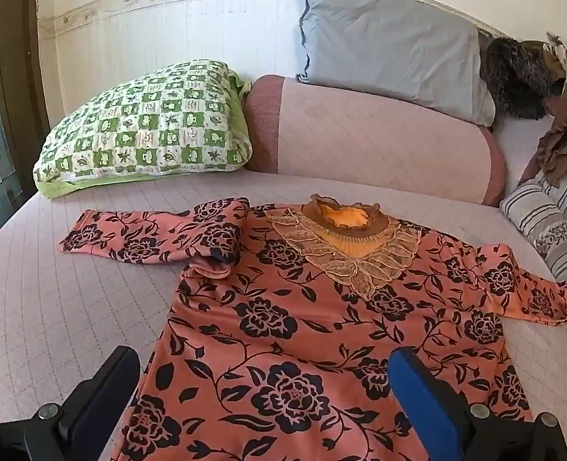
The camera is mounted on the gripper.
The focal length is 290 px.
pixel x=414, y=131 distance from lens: 0.695 metres.
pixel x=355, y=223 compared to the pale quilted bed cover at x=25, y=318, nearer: The pale quilted bed cover at x=25, y=318.
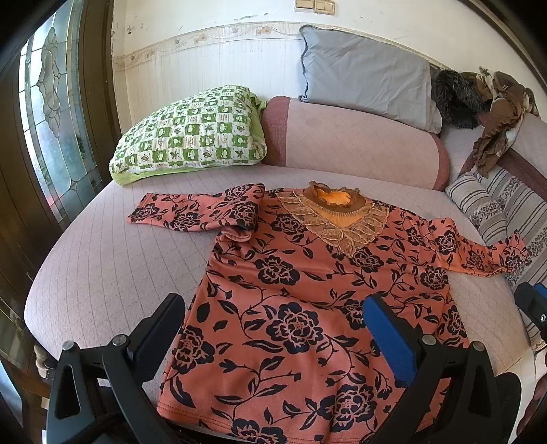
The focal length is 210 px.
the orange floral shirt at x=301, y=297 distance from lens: 0.309 metres.
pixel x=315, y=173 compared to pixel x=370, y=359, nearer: Pixel x=370, y=359.
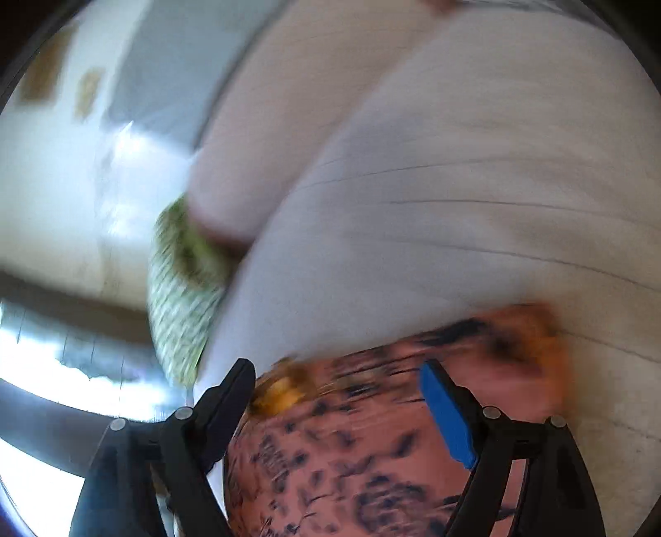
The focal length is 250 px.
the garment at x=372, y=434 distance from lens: 0.142 metres.
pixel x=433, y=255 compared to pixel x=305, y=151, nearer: Pixel x=433, y=255.
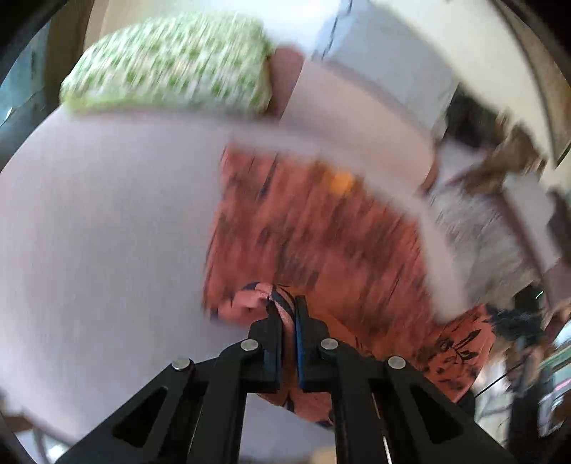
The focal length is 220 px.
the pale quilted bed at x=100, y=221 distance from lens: 0.197 metres.
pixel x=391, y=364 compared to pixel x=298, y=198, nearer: Pixel x=391, y=364.
